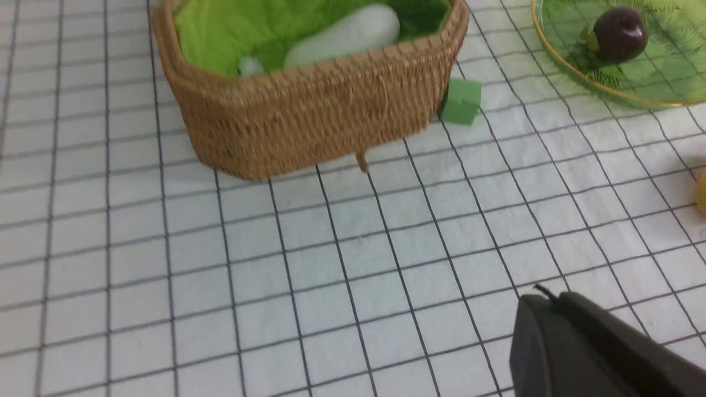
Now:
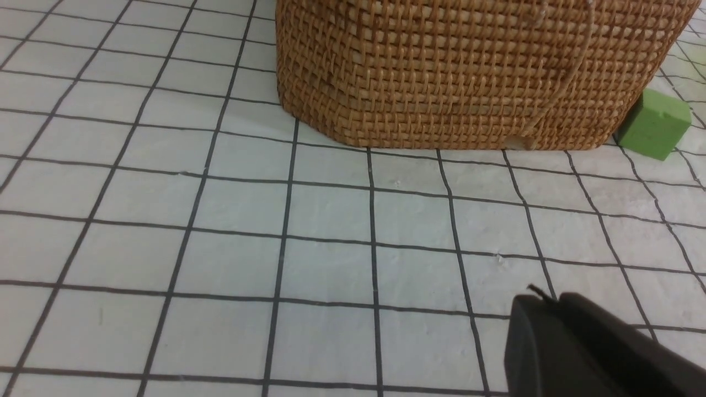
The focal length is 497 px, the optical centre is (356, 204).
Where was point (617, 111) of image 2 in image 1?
[428, 111]
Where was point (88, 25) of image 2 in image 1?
[39, 130]
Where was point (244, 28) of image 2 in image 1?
[152, 94]
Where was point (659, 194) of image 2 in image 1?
[464, 157]
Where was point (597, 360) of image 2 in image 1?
on the gripper
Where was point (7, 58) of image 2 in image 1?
out of view
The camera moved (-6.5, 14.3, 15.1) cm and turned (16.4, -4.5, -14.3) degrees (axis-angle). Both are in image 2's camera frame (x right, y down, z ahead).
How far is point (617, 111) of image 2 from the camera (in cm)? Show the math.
Same point in image 1: (428, 111)
Lens distortion: small
Corrected for the turn = (428, 111) rotated by (-16.4, 4.5, 14.3) degrees = (471, 279)
Shift in y = 279 - 111 = 168 px
Pixels from centre = 279 - 204 = 75 px
Depth = (focal length * move down - pixels from centre * move ahead) / shift = (497 * 14.3 - 75 * 15.1) / 168 = (7107.1 - 1132.5) / 168 = 5974.6 / 168 = 35.6 cm
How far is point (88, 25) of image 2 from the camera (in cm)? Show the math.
Same point in image 1: (39, 130)
Lens distortion: small
Corrected for the turn = (39, 130) rotated by (-16.4, 4.5, 14.3) degrees = (106, 205)
Shift in y = 205 - 25 = 180 px
Pixels from centre = 205 - 204 = 1 px
Depth = (focal length * move down - pixels from centre * move ahead) / shift = (497 * 14.3 - 1 * 15.1) / 180 = (7107.1 - 15.1) / 180 = 7092 / 180 = 39.4 cm
